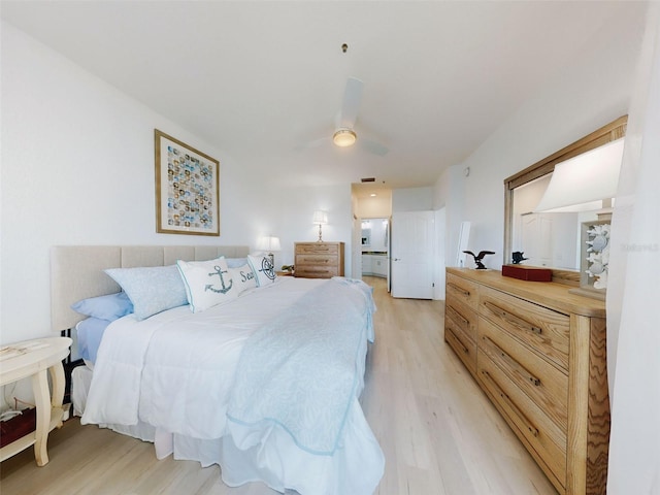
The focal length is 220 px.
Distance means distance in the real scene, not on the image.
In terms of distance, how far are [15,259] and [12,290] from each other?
180 millimetres

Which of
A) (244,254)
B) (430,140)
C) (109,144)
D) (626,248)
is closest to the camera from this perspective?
(626,248)

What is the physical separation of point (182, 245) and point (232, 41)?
6.07 feet

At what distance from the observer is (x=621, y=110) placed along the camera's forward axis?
46.8 inches

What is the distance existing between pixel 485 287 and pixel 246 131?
2.76 metres

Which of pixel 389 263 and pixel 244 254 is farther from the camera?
pixel 389 263

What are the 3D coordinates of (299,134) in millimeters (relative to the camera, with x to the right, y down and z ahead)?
(-348, -1291, 2490)

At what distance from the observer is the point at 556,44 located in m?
1.39

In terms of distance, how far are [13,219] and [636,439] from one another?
2902 millimetres

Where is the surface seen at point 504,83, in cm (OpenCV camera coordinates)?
(138, -130, 172)

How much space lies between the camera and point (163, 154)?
2139 mm

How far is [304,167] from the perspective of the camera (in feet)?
11.6

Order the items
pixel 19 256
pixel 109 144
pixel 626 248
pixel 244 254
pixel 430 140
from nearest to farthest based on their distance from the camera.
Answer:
pixel 626 248, pixel 19 256, pixel 109 144, pixel 430 140, pixel 244 254

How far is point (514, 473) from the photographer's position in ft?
3.55

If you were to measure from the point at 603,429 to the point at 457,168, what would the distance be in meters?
3.49

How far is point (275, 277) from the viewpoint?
2805 mm

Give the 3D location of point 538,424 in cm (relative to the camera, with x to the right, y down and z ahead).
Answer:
(101, 85, 105)

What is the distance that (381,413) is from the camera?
1485mm

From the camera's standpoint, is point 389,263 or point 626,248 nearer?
point 626,248

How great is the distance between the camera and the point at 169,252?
216 cm

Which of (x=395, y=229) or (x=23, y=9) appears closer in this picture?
(x=23, y=9)

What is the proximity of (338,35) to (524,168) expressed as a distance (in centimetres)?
192

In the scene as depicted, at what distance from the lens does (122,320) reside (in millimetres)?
1336
